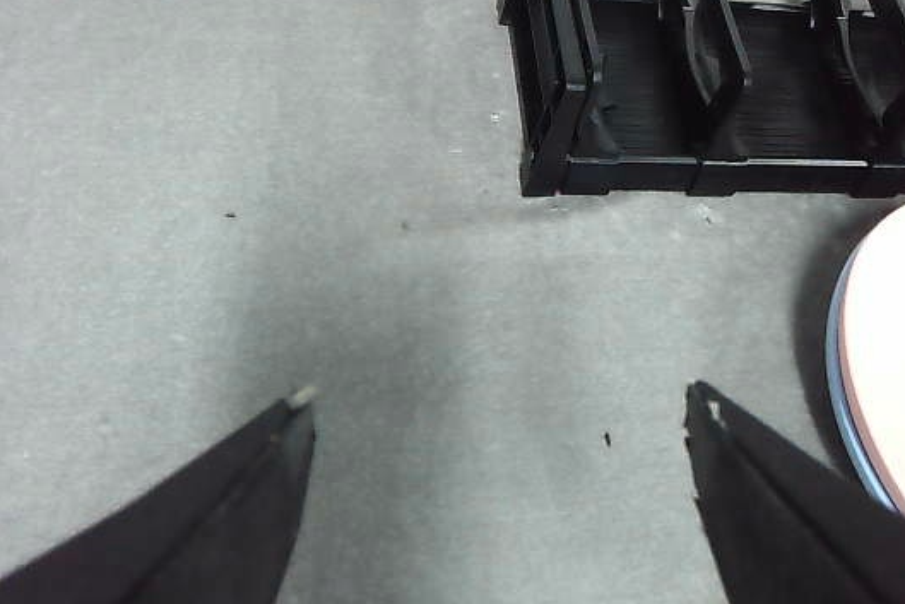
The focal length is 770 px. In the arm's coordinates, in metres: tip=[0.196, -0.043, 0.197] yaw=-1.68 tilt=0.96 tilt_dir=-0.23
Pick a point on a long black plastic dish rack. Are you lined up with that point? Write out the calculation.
Long black plastic dish rack: pixel (673, 89)
Spot straight below the gripper: (418, 595)
Gap right in the image ≈ 0.116 m
Gap up in the image ≈ 0.236 m
Image right, in the arm's axes = (cos(yaw), sin(yaw)) = (cos(-1.68), sin(-1.68)) = (-0.109, -0.994)
Image up, in the arm's axes = (-sin(yaw), cos(yaw)) = (0.994, -0.109)
Move = gap right × image right + gap up × image up = 0.116 × (-0.109, -0.994) + 0.236 × (0.994, -0.109) = (0.222, -0.141) m
Target = tip + move = (0.196, -0.043) + (0.222, -0.141) = (0.418, -0.184) m
Distance to move = √(0.222² + (-0.141)²) = 0.263 m
Lined up (within 0.02 m)? 0.263 ≥ 0.02, so no
